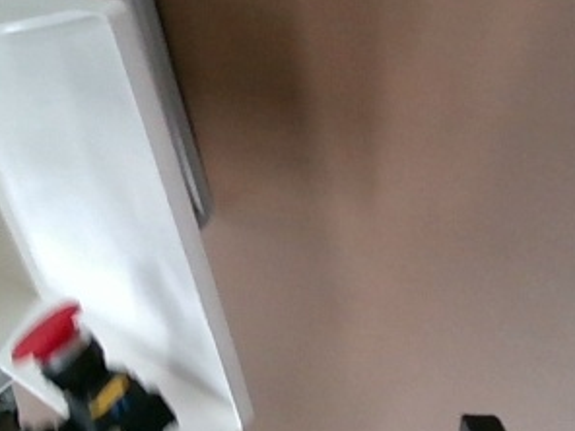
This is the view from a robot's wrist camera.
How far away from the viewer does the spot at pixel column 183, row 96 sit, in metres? Depth: 0.571 m.
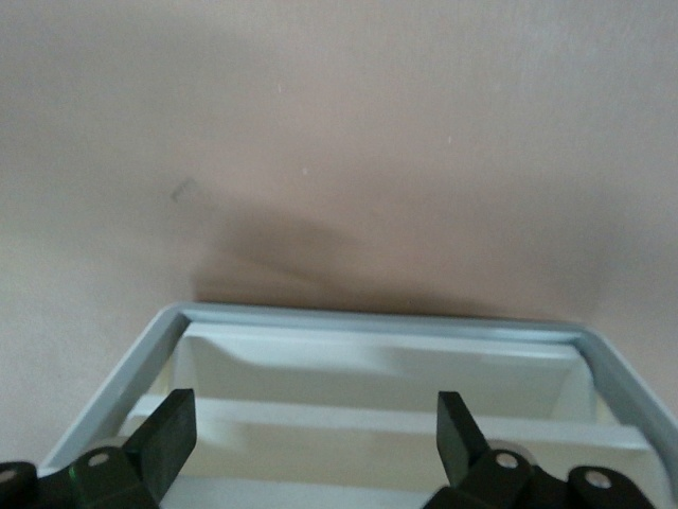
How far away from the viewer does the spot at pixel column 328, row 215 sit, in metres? Depth: 0.246 m.
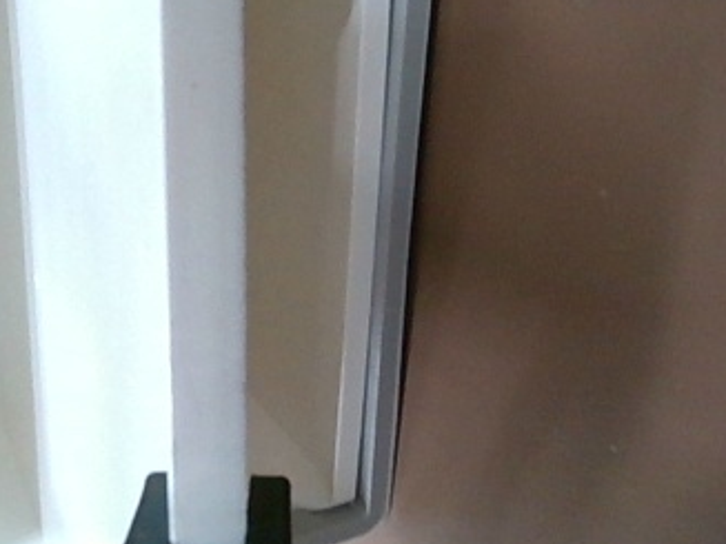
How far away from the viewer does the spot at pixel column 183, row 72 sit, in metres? Depth: 0.116 m.
